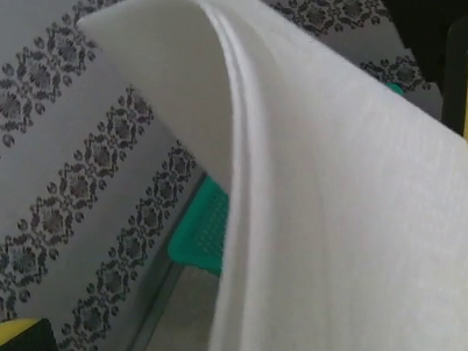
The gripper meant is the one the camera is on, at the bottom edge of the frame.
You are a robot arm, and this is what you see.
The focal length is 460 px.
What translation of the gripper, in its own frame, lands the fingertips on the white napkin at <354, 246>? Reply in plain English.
1.0cm right, 3.5cm up and 1.5cm back.
